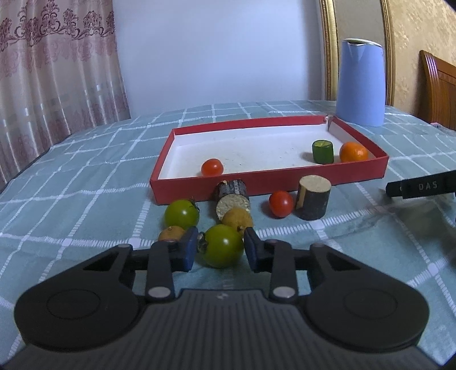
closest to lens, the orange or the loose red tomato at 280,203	loose red tomato
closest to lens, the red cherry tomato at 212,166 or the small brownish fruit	small brownish fruit
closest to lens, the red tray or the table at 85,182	red tray
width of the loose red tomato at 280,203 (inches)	1.0
